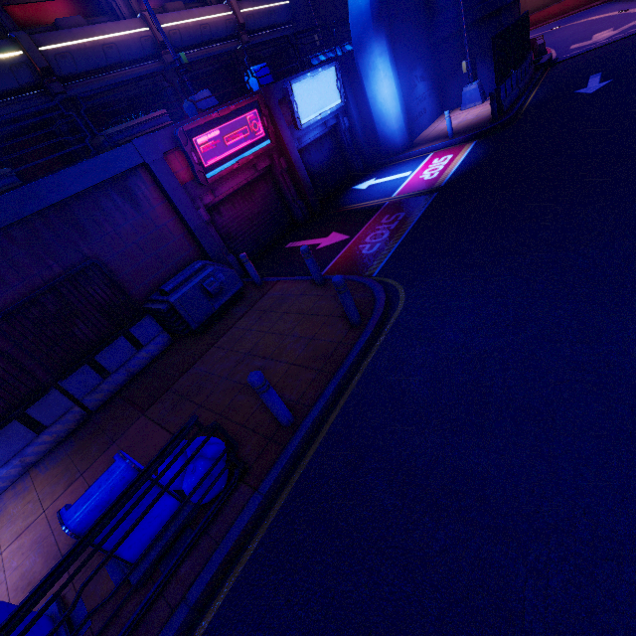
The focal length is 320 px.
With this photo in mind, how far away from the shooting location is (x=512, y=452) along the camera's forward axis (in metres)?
3.50

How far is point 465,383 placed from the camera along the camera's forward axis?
4406 millimetres

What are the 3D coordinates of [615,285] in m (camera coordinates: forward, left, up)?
(4.66, -4.36, 0.47)

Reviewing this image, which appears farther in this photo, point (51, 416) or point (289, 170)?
point (289, 170)

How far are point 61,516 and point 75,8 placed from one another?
17794mm

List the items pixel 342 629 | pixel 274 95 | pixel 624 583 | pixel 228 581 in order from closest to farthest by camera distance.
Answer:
pixel 624 583 < pixel 342 629 < pixel 228 581 < pixel 274 95

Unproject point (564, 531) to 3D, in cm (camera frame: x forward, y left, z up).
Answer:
(284, -220, -190)

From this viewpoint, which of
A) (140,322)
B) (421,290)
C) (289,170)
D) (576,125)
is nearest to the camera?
(421,290)

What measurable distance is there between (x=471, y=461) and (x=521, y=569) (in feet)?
3.31

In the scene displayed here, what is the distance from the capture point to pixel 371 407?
472 centimetres

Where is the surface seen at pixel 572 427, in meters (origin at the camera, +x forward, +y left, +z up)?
(3.45, -2.76, -1.19)

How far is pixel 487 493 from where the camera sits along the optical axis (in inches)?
130

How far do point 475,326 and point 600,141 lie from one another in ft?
24.9

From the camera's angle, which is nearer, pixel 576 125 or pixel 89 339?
pixel 89 339

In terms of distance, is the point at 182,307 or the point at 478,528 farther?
the point at 182,307

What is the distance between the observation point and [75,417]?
291 inches

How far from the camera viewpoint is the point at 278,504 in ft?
13.5

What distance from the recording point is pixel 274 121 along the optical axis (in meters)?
11.7

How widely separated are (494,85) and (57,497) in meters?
23.9

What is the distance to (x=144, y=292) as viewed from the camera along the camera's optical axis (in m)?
8.97

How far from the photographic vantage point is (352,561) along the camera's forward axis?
3307 millimetres

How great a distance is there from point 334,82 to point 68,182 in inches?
451

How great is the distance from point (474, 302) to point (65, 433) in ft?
30.1
